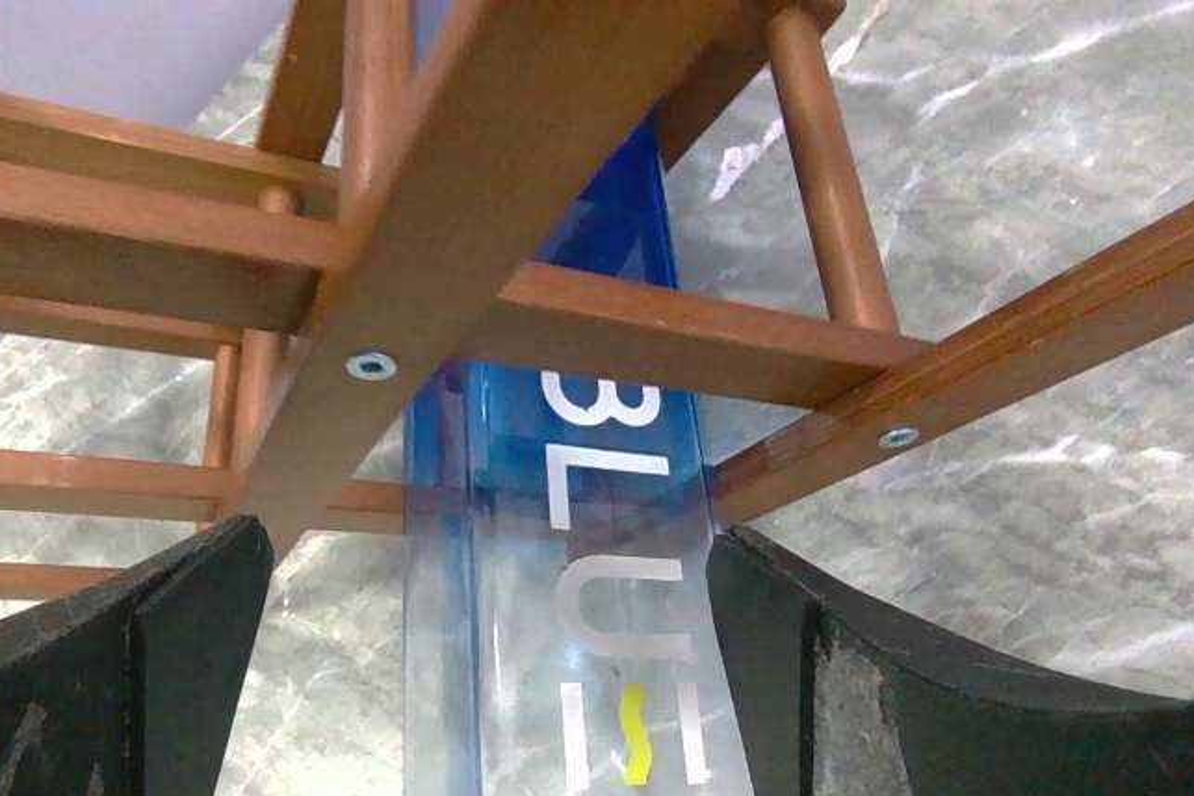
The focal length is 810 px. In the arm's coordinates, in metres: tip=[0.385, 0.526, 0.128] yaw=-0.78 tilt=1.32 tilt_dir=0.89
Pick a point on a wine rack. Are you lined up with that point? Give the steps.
Wine rack: pixel (461, 205)
Going straight down, the gripper lands at: (514, 560)
Gap right in the picture ≈ 0.025 m, ignoring height (the point only appears left of the landing spot because of the viewpoint)
Gap up in the picture ≈ 0.018 m
Picture right, in the arm's axes = (cos(yaw), sin(yaw)) = (cos(-0.78), sin(-0.78)) = (0.711, -0.703)
Picture up, in the arm's axes = (-sin(yaw), cos(yaw)) = (0.703, 0.711)
Move = gap right × picture right + gap up × picture up = 0.025 × (0.711, -0.703) + 0.018 × (0.703, 0.711) = (0.030, -0.005) m
Target = tip + move = (0.385, 0.526) + (0.030, -0.005) = (0.415, 0.521) m
Length of the move = √(0.030² + (-0.005)²) = 0.030 m
Lined up (within 0.02 m)? 0.030 ≥ 0.02, so no
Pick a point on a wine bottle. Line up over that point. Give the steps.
Wine bottle: pixel (591, 594)
Going straight down, the gripper lands at: (514, 560)
Gap right in the picture ≈ 0.013 m
Gap up in the picture ≈ -0.006 m
Picture right, in the arm's axes = (cos(yaw), sin(yaw)) = (cos(-0.78), sin(-0.78)) = (0.711, -0.703)
Picture up, in the arm's axes = (-sin(yaw), cos(yaw)) = (0.703, 0.711)
Move = gap right × picture right + gap up × picture up = 0.013 × (0.711, -0.703) + (-0.006) × (0.703, 0.711) = (0.005, -0.013) m
Target = tip + move = (0.385, 0.526) + (0.005, -0.013) = (0.390, 0.513) m
Length of the move = √(0.005² + (-0.013)²) = 0.014 m
Lined up before moving (within 0.02 m)? 0.014 < 0.02, so yes
